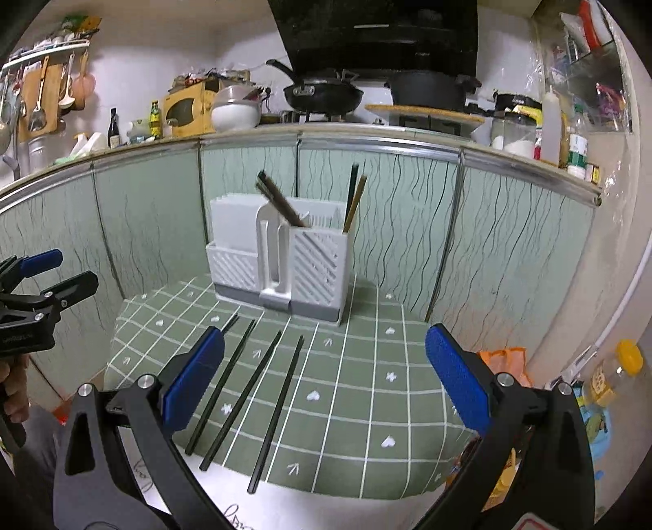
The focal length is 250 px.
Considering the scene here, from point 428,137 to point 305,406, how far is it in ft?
1.986

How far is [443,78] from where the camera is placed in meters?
0.590

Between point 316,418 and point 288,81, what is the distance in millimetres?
1481

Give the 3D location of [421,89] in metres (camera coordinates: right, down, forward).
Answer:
(0.324, -0.562, 0.637)

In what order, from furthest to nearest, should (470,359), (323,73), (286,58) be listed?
1. (286,58)
2. (323,73)
3. (470,359)

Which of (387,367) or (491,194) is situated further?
(491,194)

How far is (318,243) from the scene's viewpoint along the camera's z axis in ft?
1.120

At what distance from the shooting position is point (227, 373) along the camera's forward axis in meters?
0.297

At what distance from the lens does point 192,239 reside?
0.930 metres

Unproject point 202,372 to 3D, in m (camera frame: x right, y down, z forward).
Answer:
(-0.048, 0.044, 0.083)

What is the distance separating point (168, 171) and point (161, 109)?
0.706 meters

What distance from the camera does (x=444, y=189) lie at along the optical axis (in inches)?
21.75

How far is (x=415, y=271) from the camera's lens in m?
0.672

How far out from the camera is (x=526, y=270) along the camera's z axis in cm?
50.9

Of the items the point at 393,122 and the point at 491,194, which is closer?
the point at 491,194

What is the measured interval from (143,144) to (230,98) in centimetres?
34.4

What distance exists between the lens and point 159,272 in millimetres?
804

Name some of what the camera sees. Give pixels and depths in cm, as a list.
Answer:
- white slotted utensil holder (281, 261): 37.5 cm
- green checked cloth (351, 387): 29.5 cm
